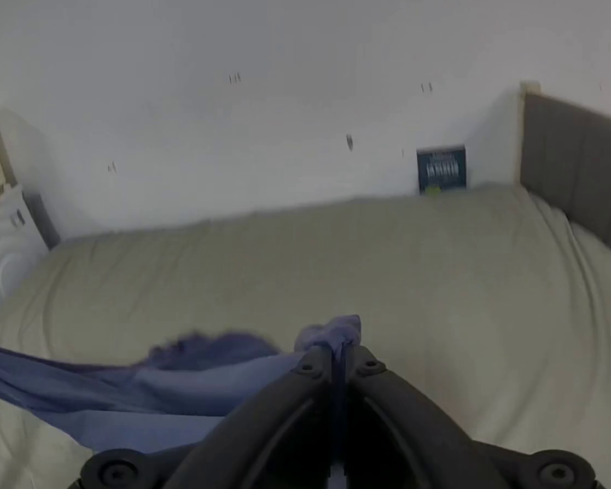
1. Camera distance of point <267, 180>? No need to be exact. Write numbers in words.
one hundred ten centimetres
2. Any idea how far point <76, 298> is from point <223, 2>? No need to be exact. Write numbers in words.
one hundred four centimetres
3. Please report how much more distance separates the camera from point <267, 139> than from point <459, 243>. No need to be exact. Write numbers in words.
thirty-five centimetres
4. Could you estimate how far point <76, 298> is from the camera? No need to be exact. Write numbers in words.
eighty centimetres
